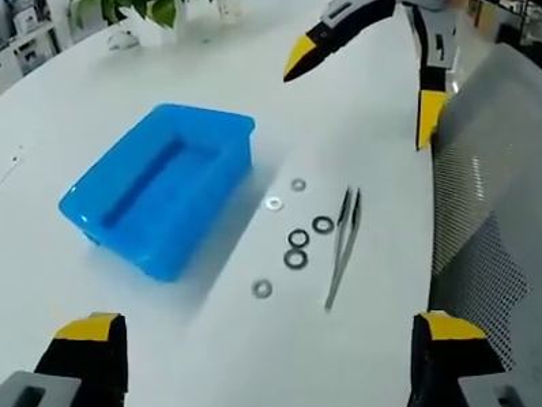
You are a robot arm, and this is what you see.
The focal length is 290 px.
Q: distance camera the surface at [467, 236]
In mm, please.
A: 246 millimeters
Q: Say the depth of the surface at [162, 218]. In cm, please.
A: 25.3 centimeters
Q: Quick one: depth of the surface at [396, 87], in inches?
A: 16.4 inches
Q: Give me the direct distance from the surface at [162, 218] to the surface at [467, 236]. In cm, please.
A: 30.6 centimeters
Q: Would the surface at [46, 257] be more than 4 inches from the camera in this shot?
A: Yes
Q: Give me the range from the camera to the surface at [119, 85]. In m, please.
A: 0.469 meters
